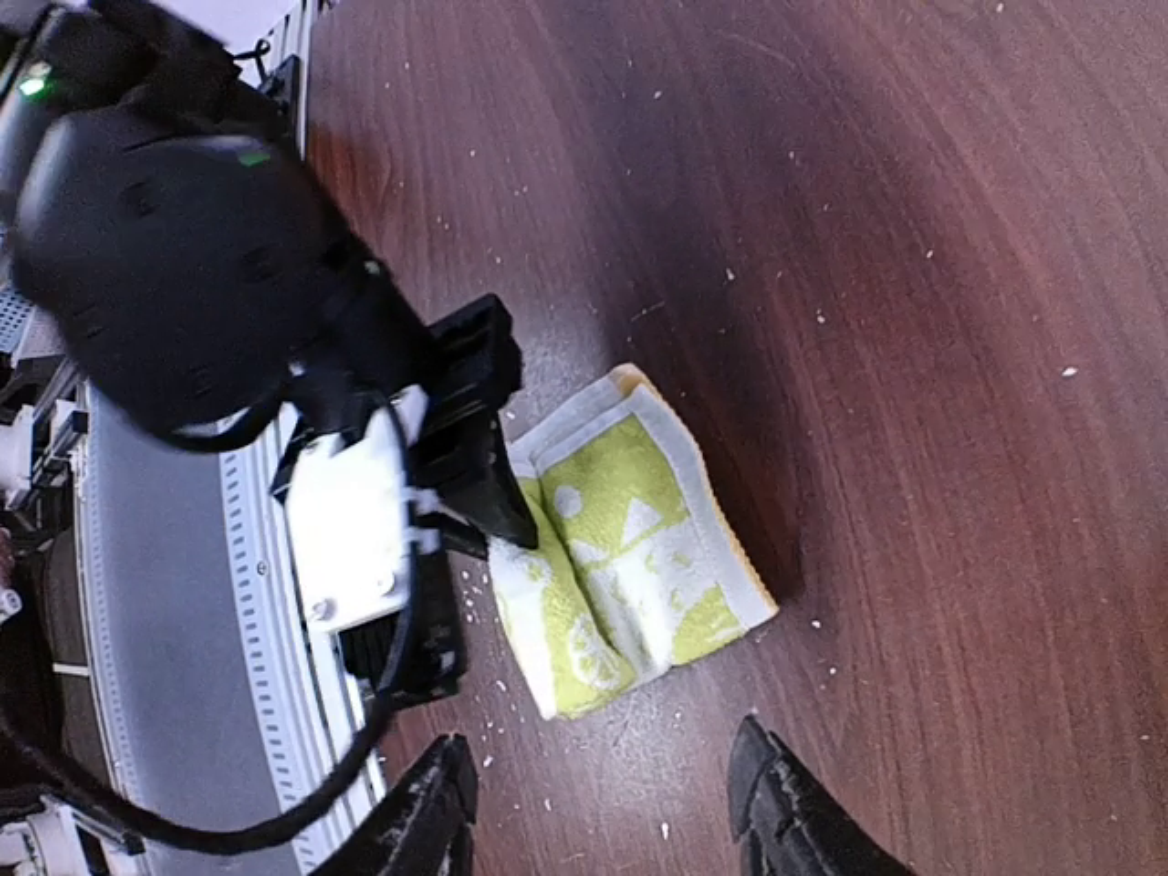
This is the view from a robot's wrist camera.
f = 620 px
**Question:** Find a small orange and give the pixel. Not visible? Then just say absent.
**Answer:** absent

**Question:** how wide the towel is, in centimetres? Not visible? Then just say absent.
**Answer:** 10.4 cm

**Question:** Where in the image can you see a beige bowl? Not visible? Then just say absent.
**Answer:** absent

